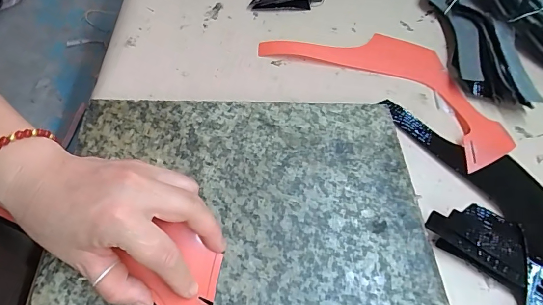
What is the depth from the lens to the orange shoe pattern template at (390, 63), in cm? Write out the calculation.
Edge pixels: (261, 41), (486, 167)
Actual size across the view ≈ 29.9 cm
Size in pixels = √((486 - 261)² + (167 - 41)²) = 258 px
Focal length ≈ 360 px
Depth = focal length × actual size / size in pixels = 360 × 29.9 / 258 = 41.7 cm
